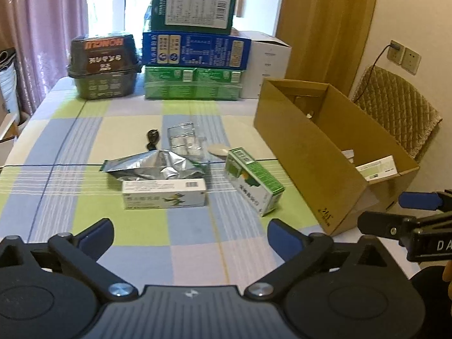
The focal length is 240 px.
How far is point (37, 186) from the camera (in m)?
0.369
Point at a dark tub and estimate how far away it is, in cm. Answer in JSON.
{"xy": [103, 67], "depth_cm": 54.0}
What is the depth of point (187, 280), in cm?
28.1
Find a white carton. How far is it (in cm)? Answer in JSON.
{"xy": [164, 194], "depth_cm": 35.0}
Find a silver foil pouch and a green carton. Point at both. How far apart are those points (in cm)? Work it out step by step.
Silver foil pouch: at (151, 168), depth ≈ 39.1 cm
Green carton: at (255, 181), depth ≈ 36.2 cm
Gap across the image ≈ 16.7 cm
Depth gap = 39.1 - 36.2 = 2.9 cm
Distance = sqrt(gap across the image^2 + depth gap^2) = sqrt(16.7^2 + 2.9^2) = 16.9 cm
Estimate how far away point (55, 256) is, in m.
0.078
